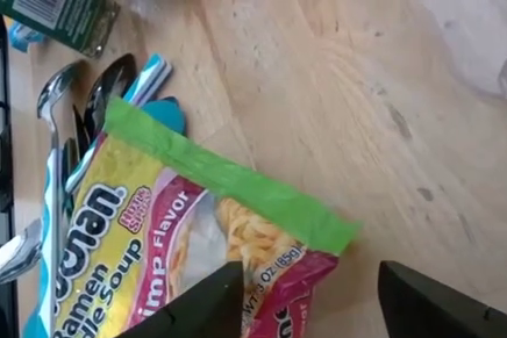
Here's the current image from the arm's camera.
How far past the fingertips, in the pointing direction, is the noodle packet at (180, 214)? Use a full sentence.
Measured along the approach axis, the fingertips are short of the noodle packet at (180, 214) by 3.4cm.
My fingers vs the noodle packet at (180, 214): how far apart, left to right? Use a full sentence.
In the left-right direction, the noodle packet at (180, 214) is displaced from the claw by 4.5cm left.
